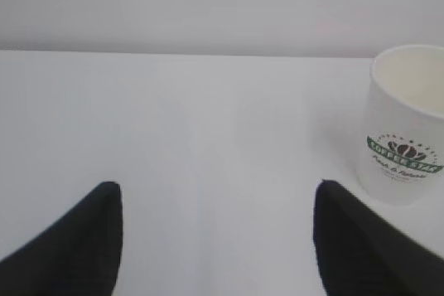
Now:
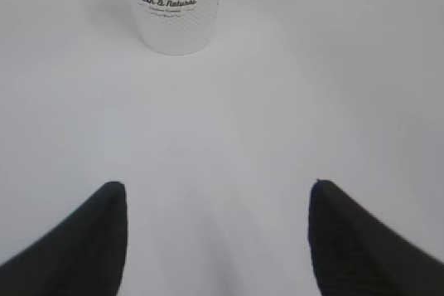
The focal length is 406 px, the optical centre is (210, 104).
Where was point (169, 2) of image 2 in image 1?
[402, 172]
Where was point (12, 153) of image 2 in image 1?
[252, 260]
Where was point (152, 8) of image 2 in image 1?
[384, 169]
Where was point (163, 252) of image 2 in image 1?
out of view
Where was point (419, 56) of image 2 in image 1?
out of view
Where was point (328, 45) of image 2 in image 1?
out of view
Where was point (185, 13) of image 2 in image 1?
[412, 181]
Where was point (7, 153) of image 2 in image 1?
[249, 259]
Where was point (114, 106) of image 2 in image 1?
hidden
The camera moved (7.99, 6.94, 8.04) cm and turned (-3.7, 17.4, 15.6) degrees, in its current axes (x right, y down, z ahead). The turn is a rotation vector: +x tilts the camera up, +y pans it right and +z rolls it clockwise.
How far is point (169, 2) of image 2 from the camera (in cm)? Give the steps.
Match in image 1: (402, 172)
Lens distortion: small
With the camera's turn undone = (402, 172) rotated by (3.7, -17.4, -15.6) degrees = (274, 107)
Parallax in x = 274 - 169 = 105 px
Pixels from centre = 274 - 210 = 64 px
Depth = (focal length * move right - pixels from centre * move ahead) / parallax = (406 * 7.99 - 64 * 8.04) / 105 = (3243.94 - 514.56) / 105 = 2729.38 / 105 = 26.0 cm
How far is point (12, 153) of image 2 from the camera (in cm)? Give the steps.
Match in image 1: (252, 260)
Lens distortion: small
With the camera's turn undone = (252, 260) rotated by (3.7, -17.4, -15.6) degrees = (166, 231)
Parallax in x = 166 - 12 = 154 px
Pixels from centre = 166 - 210 = -44 px
Depth = (focal length * move right - pixels from centre * move ahead) / parallax = (406 * 7.99 - (-44) * 8.04) / 154 = (3243.94 - (-353.76)) / 154 = 3597.7 / 154 = 23.4 cm
